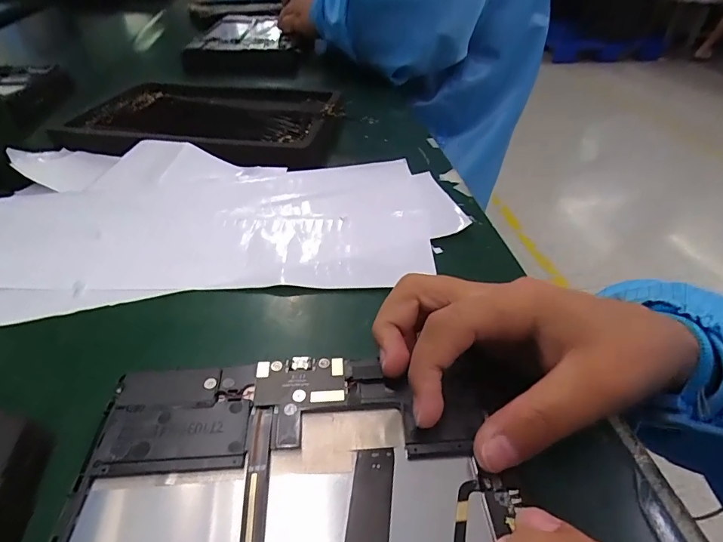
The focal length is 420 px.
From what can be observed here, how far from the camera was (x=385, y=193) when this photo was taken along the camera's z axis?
308 mm

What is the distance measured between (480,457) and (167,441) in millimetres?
110

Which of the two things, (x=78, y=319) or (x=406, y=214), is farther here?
(x=406, y=214)

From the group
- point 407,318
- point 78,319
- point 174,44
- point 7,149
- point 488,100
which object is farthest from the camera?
point 174,44

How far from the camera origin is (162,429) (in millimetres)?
155

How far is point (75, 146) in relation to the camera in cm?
37.9

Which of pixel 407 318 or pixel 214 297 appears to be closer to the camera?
pixel 407 318

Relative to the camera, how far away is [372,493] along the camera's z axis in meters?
0.143

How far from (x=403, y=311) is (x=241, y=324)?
104 mm

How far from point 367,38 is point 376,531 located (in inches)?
20.37

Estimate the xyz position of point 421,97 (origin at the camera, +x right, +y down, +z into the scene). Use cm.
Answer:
(8.3, -24.0, 58.4)

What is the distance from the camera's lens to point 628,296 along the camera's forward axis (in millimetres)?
233

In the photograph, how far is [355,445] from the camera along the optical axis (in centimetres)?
15.6

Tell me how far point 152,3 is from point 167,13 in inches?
1.61

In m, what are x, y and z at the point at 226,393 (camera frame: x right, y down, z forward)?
(-0.054, 0.049, 0.167)

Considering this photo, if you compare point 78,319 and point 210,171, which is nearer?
point 78,319

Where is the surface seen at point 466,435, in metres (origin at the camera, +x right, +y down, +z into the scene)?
(0.038, 0.061, 0.155)

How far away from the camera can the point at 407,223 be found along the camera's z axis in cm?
29.3

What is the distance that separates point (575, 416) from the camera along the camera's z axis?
5.56 inches

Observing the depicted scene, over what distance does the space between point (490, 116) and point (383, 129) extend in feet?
1.200

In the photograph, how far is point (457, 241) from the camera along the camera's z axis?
0.932 feet

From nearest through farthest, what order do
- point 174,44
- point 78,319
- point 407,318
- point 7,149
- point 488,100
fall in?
point 407,318 < point 78,319 < point 7,149 < point 488,100 < point 174,44

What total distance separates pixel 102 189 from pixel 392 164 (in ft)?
0.725
